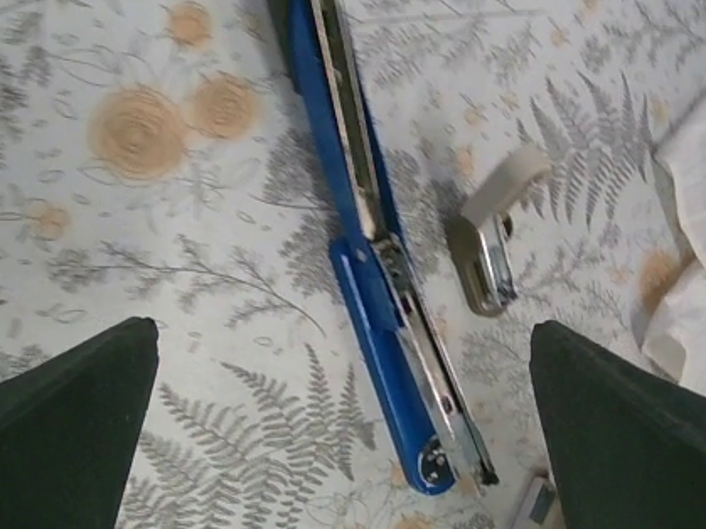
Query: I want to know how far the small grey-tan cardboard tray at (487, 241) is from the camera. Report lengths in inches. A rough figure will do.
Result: 14 inches
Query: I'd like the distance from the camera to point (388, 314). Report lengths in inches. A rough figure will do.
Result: 12 inches
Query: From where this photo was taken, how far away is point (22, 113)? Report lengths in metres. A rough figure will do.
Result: 0.26 metres
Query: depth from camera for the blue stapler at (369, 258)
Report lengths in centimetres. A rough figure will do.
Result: 31 centimetres
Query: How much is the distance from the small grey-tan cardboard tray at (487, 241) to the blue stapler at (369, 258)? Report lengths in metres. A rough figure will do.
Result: 0.08 metres
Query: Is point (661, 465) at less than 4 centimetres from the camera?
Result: no
